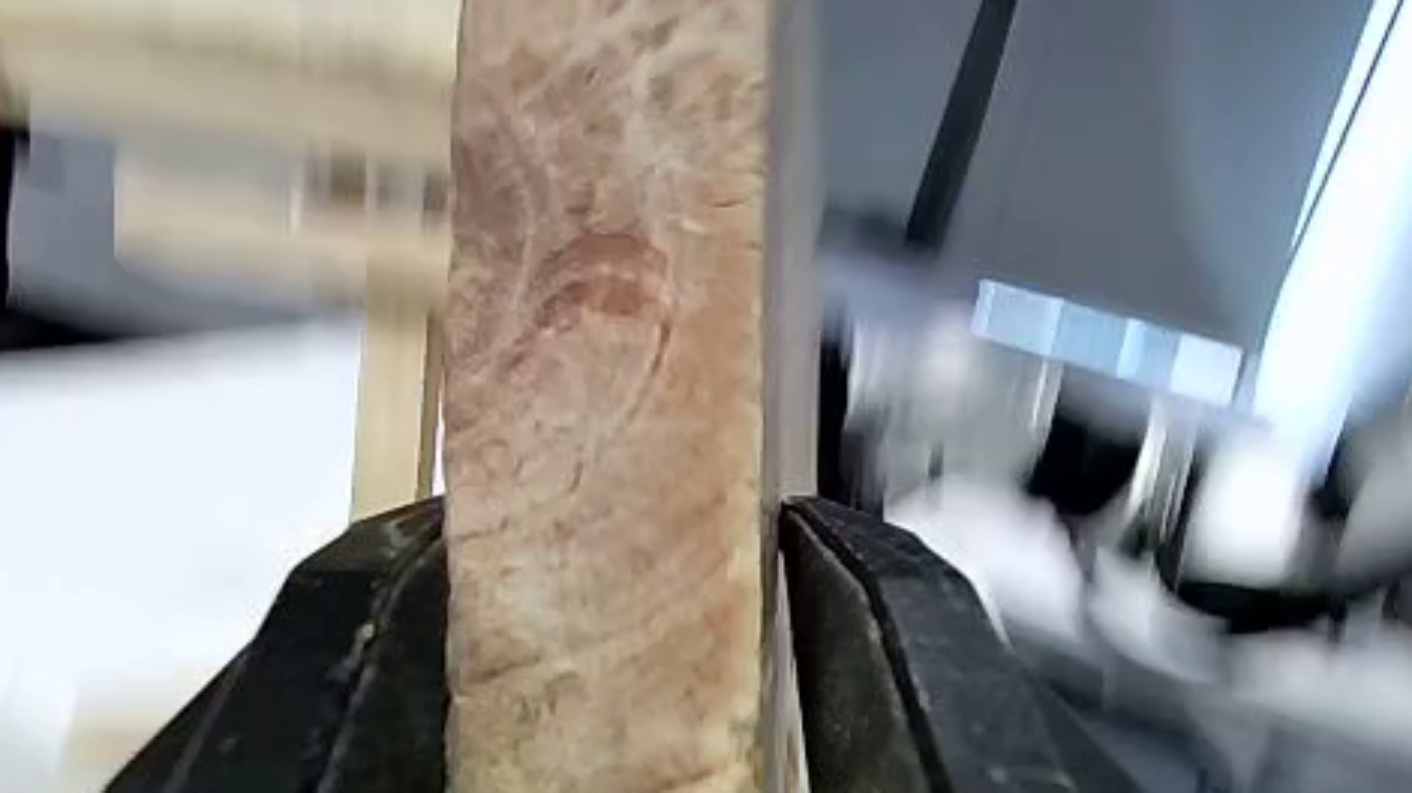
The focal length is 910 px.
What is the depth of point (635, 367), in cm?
8.2
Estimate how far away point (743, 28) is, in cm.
8.4
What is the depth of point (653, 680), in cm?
7.8
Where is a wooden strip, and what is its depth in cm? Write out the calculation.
Position in the image: (611, 500)
Opposite edges: (449, 375), (764, 381)
Size in pixels = sqrt((764 - 449)**2 + (381 - 375)**2) = 315 px
Real size ~ 2.9 cm
Depth = focal length * real size / size in pixels = 910 * 2.9 / 315 = 8.4 cm
